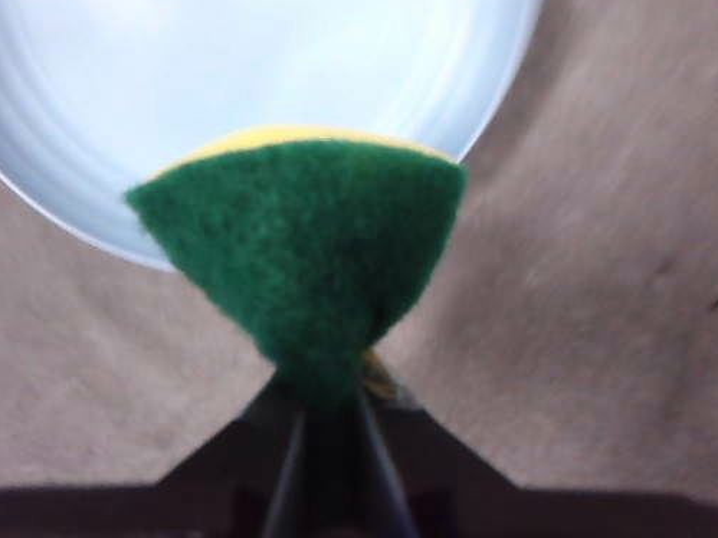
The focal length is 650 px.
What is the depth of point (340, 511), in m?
0.108
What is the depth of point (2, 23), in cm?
28.2
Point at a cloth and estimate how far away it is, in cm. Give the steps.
Pixel: (305, 246)
Edges: (224, 312), (404, 142)
Size in pixels = √((404 − 224)² + (312 − 142)²) = 248 px
Actual size ≈ 4.3 cm
Distance = focal length × actual size ÷ size in pixels = 650 × 4.3 ÷ 248 = 11.3 cm
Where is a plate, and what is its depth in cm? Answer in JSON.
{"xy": [206, 22], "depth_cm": 28.9}
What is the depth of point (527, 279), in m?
0.266
